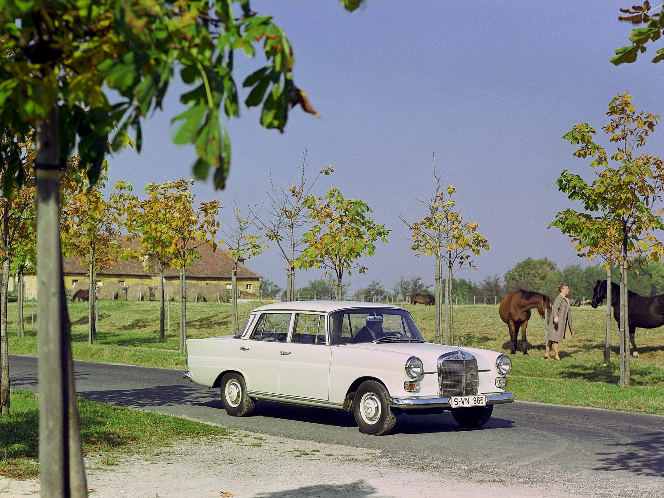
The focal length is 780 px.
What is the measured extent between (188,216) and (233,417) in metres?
15.0

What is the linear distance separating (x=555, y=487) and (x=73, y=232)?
79.7 feet

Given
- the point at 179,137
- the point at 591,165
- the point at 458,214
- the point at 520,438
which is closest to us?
the point at 179,137

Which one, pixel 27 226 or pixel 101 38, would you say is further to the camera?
pixel 27 226

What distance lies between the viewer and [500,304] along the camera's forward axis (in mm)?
26154

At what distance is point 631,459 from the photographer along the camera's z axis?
9.29 meters

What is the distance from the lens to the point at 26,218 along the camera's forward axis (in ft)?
41.8

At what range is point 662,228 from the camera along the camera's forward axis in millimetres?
16743

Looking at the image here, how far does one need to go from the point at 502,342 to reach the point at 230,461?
854 inches

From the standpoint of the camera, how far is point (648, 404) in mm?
14185

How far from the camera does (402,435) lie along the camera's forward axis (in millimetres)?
11098

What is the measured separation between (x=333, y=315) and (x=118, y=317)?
35344mm

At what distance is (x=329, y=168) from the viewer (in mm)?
22516

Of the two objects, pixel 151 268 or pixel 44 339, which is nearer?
pixel 44 339

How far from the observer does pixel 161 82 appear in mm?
3401

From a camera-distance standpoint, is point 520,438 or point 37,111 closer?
point 37,111

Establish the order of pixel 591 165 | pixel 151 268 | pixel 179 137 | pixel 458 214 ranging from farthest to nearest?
pixel 151 268
pixel 458 214
pixel 591 165
pixel 179 137

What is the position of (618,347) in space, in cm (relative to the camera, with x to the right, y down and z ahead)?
(983, 337, 2666)

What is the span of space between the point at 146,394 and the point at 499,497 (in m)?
9.96

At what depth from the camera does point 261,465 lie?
888 centimetres

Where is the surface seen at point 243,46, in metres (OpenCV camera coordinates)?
(-0.41, -0.94, 3.62)

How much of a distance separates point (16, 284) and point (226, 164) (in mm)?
79908

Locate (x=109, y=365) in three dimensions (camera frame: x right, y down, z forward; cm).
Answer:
(-668, 349, 2341)
